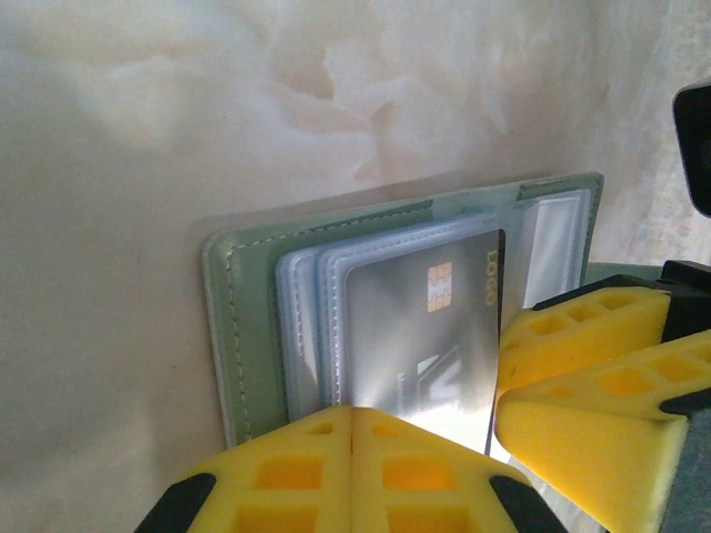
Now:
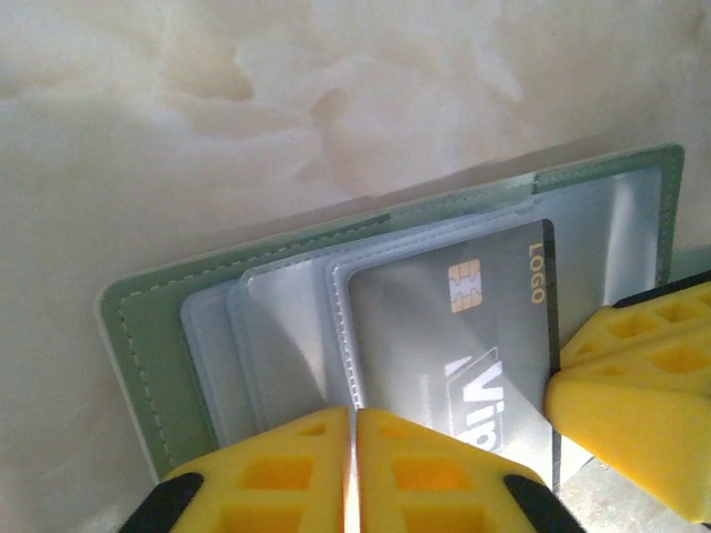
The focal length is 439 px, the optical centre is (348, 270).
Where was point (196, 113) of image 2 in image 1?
[288, 104]
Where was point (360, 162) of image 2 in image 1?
[400, 168]
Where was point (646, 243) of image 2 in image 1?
[571, 259]
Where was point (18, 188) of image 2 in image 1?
[131, 152]
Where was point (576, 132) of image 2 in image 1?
[534, 164]
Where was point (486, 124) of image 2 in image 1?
[482, 149]
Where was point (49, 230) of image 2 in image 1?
[152, 199]
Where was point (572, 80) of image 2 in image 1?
[537, 122]
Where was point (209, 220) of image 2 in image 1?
[285, 205]
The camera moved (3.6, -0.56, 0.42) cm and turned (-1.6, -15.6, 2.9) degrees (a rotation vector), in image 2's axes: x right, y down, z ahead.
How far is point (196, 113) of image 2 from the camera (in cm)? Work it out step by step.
Match in image 1: (288, 104)
Lens distortion: small
Corrected for the turn = (288, 104) rotated by (1.6, 15.6, -2.9) degrees = (399, 90)
Parallax in x = 399 − 196 = 203 px
Pixels from centre = 399 − 348 = 51 px
Depth = (focal length × move right − pixels from centre × move ahead) ÷ parallax = (439 × 3.6 − 51 × 0.42) ÷ 203 = (1580.4 − 21.42) ÷ 203 = 1558.98 ÷ 203 = 7.7 cm
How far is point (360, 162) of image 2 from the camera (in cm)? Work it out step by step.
Match in image 1: (400, 168)
Lens distortion: small
Corrected for the turn = (400, 168) rotated by (1.6, 15.6, -2.9) degrees = (523, 141)
Parallax in x = 523 − 360 = 163 px
Pixels from centre = 523 − 348 = 175 px
Depth = (focal length × move right − pixels from centre × move ahead) ÷ parallax = (439 × 3.6 − 175 × 0.42) ÷ 163 = (1580.4 − 73.5) ÷ 163 = 1506.9 ÷ 163 = 9.2 cm
